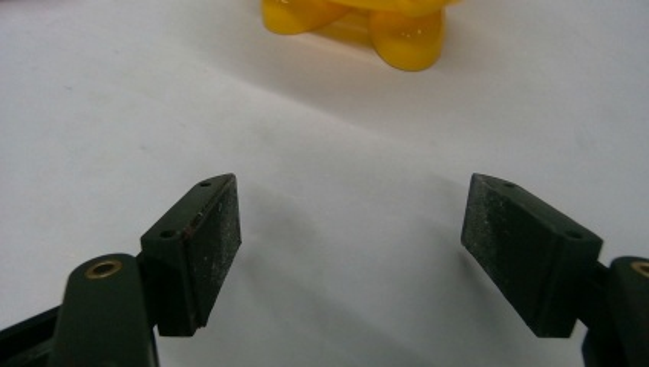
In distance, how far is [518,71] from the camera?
14.5 centimetres

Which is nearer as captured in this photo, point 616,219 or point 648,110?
point 616,219

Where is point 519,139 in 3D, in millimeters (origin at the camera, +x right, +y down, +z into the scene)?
(76, -17, 128)

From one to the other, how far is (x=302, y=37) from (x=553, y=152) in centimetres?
11.8

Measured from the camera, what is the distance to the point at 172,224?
0.067 metres

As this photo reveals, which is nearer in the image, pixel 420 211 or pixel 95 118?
pixel 420 211

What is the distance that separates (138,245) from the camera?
4.44 inches

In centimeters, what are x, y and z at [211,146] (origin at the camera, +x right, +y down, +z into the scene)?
(-4.4, -1.5, 13.1)

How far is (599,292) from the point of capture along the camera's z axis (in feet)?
0.201

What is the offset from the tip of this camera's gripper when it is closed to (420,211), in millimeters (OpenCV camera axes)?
(25, 3, 3)

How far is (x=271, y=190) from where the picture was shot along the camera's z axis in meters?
0.121

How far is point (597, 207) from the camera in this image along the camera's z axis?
11.5cm

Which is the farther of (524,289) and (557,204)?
(557,204)

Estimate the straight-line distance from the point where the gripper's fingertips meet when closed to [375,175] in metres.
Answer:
0.017

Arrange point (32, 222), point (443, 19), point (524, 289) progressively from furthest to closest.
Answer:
1. point (443, 19)
2. point (32, 222)
3. point (524, 289)

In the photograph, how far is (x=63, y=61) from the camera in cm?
15.7

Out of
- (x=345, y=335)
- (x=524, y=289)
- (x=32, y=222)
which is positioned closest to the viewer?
(x=524, y=289)

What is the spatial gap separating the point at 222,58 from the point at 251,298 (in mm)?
109

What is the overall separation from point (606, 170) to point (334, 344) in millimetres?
116

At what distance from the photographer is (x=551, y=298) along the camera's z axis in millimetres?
66

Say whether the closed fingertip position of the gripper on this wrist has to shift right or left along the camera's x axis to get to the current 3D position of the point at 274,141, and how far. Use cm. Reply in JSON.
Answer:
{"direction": "left", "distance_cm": 2.8}

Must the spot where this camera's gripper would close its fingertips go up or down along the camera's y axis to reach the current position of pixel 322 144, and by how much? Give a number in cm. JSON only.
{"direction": "up", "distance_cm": 2.2}

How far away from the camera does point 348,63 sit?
0.492 feet

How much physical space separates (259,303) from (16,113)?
0.137 metres

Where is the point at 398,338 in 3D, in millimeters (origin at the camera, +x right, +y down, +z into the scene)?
(22, 46, 97)
